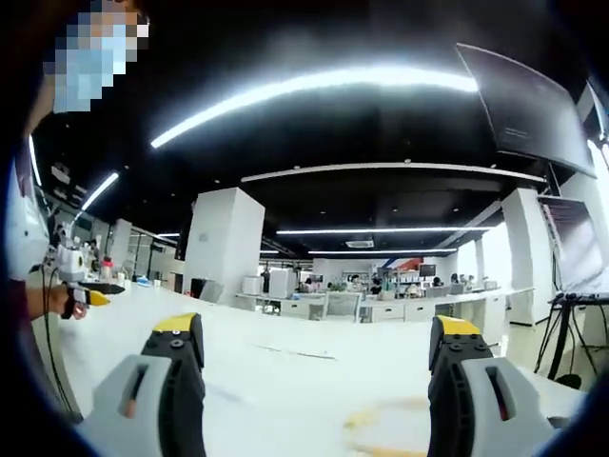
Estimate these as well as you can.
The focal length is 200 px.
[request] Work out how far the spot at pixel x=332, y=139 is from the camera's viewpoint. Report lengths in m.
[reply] Depth: 2.591 metres.
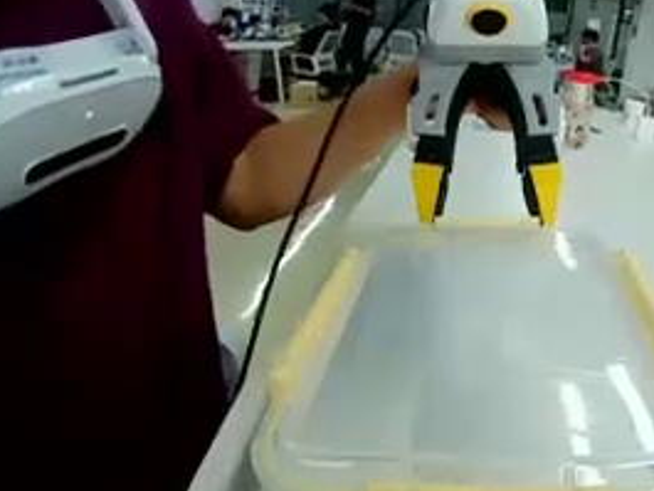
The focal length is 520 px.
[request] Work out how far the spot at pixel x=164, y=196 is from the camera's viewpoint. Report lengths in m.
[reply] Depth: 0.442 metres.
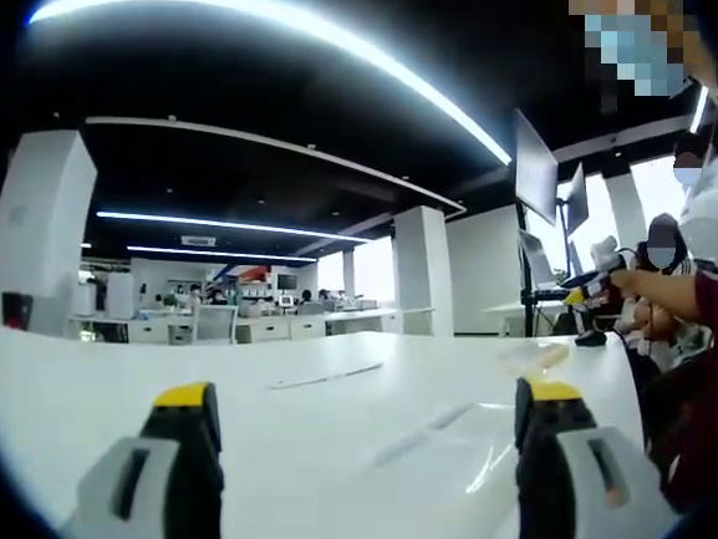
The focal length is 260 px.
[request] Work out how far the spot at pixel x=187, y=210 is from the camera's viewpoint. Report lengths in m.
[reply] Depth: 4.218 metres.
